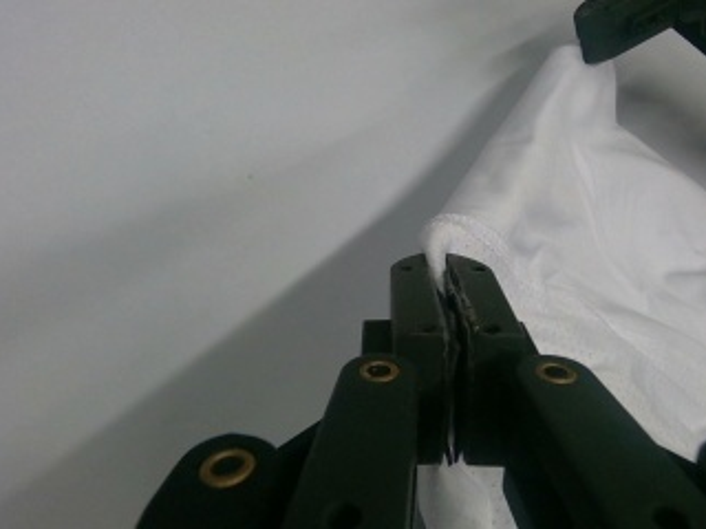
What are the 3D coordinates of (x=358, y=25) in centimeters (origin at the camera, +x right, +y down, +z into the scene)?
(0.3, -10.8, 21.6)

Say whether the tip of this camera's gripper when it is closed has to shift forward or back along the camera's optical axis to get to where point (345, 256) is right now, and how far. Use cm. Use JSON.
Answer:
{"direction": "forward", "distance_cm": 3.9}

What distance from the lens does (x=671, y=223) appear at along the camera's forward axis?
0.207m

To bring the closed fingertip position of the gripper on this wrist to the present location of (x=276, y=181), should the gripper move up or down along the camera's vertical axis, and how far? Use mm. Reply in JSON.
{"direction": "up", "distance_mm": 34}

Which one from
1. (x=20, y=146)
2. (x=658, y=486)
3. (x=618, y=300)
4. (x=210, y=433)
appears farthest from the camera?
(x=618, y=300)

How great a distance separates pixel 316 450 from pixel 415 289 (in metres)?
0.043

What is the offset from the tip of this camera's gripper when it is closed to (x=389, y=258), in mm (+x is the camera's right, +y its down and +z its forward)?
(-8, -9, 44)

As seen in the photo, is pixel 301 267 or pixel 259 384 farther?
pixel 301 267

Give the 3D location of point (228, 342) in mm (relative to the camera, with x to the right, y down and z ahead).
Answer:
(-32, 20, 126)

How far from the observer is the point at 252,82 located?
175 millimetres

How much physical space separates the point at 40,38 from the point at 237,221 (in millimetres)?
84

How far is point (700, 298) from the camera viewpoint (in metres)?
0.197

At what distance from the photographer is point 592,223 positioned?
19.0 centimetres

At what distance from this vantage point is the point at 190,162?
14.9 cm

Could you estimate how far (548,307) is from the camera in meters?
0.161

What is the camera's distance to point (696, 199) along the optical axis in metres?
0.217

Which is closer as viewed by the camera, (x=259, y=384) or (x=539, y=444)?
(x=539, y=444)

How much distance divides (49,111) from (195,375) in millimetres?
88

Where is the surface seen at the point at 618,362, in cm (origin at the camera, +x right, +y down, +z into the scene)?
(9.4, 3.5, 16.1)

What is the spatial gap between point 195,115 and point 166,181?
2.9cm

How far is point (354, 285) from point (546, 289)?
7.0cm

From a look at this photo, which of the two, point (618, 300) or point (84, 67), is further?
point (618, 300)

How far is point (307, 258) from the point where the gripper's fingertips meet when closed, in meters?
0.048

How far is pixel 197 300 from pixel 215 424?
32mm

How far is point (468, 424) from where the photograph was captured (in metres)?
0.078

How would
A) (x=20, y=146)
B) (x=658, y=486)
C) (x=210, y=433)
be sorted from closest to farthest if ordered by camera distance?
(x=658, y=486)
(x=210, y=433)
(x=20, y=146)

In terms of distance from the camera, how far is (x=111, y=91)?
0.153m
